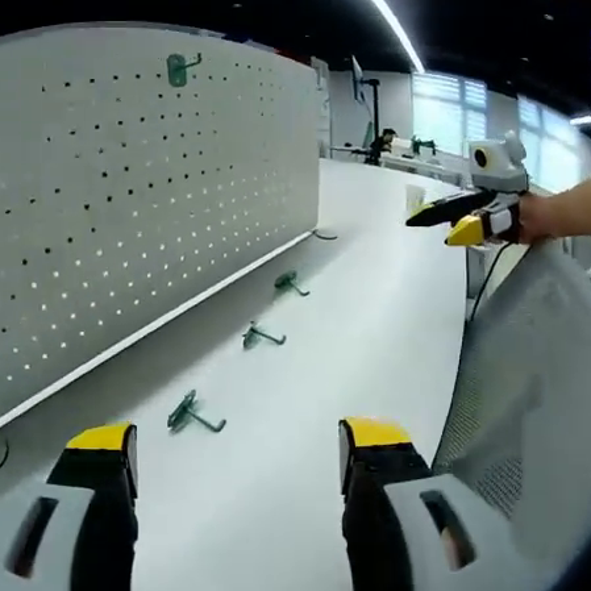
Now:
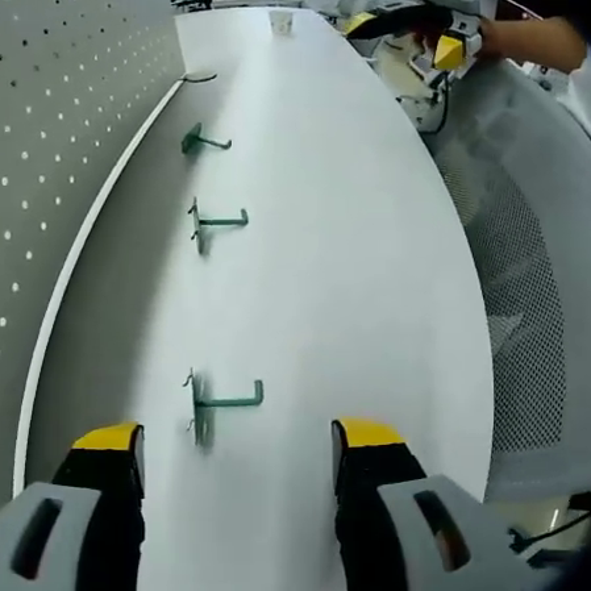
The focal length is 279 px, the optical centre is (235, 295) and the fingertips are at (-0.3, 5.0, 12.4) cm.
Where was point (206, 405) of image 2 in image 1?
[189, 413]
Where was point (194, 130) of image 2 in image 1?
[288, 274]
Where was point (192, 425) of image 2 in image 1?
[175, 419]
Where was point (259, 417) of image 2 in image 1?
[217, 439]
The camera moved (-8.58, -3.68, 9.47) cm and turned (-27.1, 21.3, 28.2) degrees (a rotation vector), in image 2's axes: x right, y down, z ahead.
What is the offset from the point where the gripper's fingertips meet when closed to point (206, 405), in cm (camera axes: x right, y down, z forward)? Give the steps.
In image 1: (189, 413)
Lens distortion: too large to triangulate
Estimated depth ≈ 15.4 cm
Right of the camera ≈ -1.7 cm
Down from the camera ≈ 6.5 cm
From the fingertips = (right, down, depth) - fingertips = (-1.7, 6.5, 15.4) - (-0.3, 5.0, 12.4) = (-1.4, 1.5, 3.0) cm
Between the fingers? no
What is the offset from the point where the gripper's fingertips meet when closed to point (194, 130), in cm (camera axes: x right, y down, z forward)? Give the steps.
In image 1: (288, 274)
Lens distortion: too large to triangulate
Estimated depth ≈ 25.1 cm
Right of the camera ≈ -4.3 cm
Down from the camera ≈ -17.0 cm
From the fingertips = (right, down, depth) - fingertips = (-4.3, -17.0, 25.1) - (-0.3, 5.0, 12.4) = (-4.0, -22.0, 12.7) cm
Between the fingers? no
